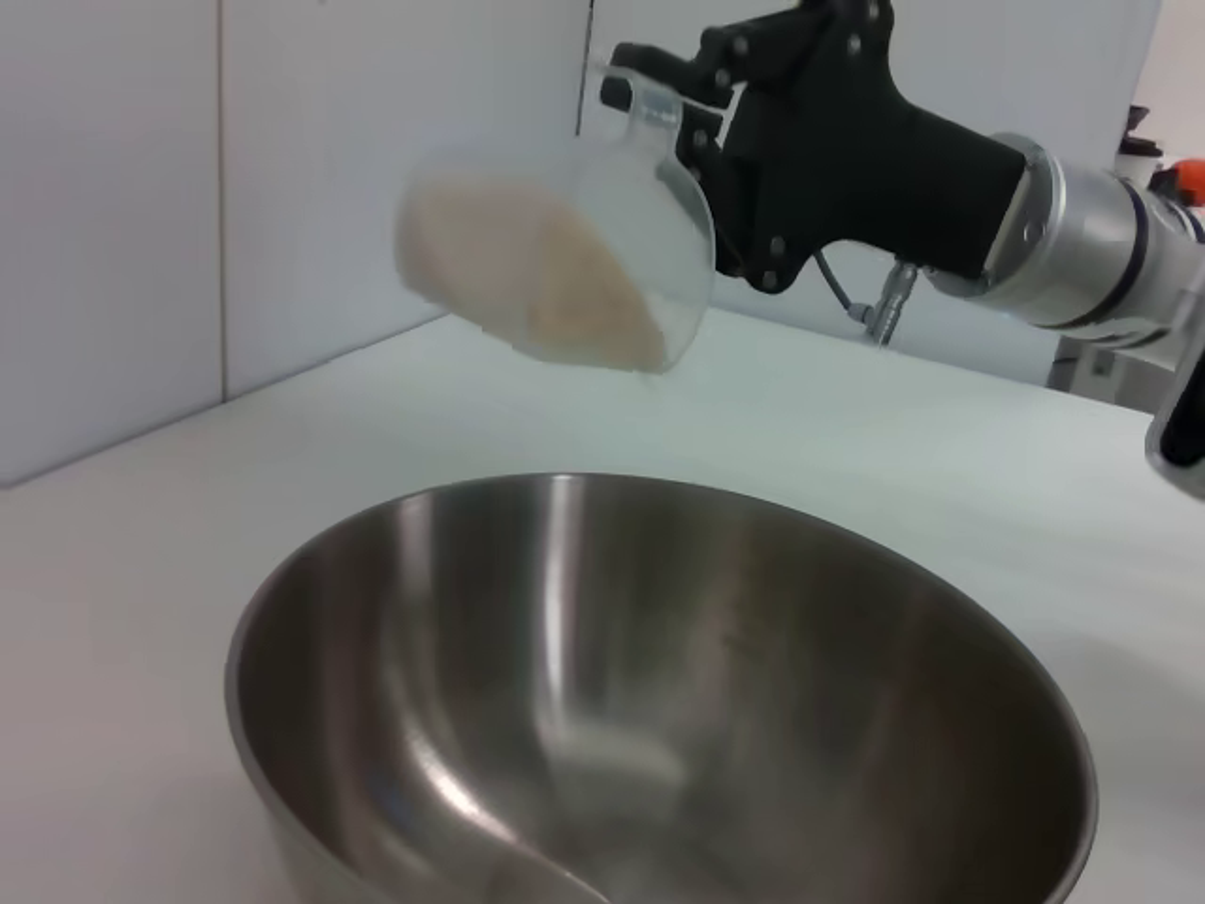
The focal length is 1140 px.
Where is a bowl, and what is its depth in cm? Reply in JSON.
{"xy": [558, 688], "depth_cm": 40.6}
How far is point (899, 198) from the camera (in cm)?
41.3
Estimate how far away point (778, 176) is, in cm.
40.5
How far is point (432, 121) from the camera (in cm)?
75.1
